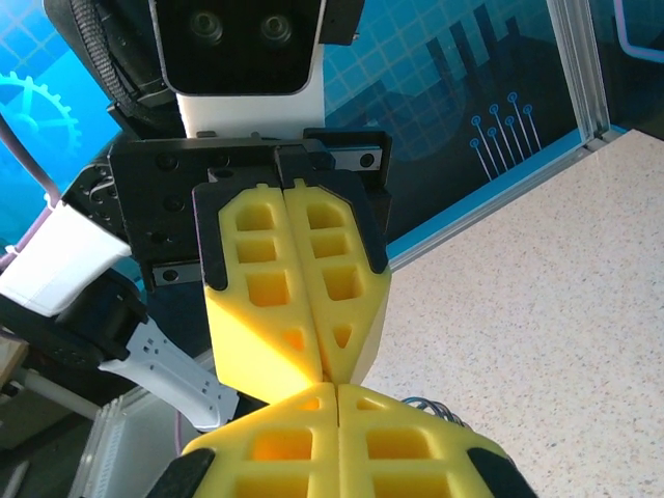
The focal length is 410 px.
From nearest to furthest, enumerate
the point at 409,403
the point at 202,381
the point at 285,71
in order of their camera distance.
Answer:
the point at 285,71 → the point at 202,381 → the point at 409,403

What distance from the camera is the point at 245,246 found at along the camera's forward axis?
0.111 meters

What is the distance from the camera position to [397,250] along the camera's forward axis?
84.5cm

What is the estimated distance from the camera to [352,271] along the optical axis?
11.3 centimetres

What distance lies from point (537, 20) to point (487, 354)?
1.793ft

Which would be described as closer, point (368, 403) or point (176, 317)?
point (368, 403)

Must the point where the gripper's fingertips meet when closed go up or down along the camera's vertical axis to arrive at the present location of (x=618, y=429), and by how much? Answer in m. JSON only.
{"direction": "down", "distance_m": 0.155}

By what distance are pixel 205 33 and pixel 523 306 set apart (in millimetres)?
584

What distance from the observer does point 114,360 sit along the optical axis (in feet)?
1.422

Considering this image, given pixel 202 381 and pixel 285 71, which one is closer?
pixel 285 71

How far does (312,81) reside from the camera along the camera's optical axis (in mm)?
153

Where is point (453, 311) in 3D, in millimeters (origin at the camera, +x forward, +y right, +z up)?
(650, 193, -94)

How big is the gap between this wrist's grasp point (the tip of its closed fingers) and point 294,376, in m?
0.012

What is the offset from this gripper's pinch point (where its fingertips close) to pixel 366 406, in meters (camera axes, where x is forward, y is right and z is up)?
(-0.013, 0.005, 0.004)

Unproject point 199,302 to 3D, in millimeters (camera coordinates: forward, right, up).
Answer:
(877, -289, -106)

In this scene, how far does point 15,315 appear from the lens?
0.363 metres

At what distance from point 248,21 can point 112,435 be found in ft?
3.560

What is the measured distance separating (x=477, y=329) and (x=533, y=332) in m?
0.078

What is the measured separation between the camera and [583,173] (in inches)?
27.18

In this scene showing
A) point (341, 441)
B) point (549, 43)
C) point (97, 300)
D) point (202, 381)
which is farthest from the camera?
point (549, 43)

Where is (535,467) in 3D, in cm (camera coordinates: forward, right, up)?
(44.9, 22.6, -23.9)

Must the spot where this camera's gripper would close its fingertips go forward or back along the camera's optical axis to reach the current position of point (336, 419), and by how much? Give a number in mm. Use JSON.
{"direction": "back", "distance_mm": 21}

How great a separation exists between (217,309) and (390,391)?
1.852ft

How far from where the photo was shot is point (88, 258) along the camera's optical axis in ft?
1.023

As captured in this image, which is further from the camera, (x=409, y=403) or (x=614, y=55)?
(x=614, y=55)

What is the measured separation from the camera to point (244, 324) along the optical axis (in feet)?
0.319

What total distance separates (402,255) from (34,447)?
3036 millimetres
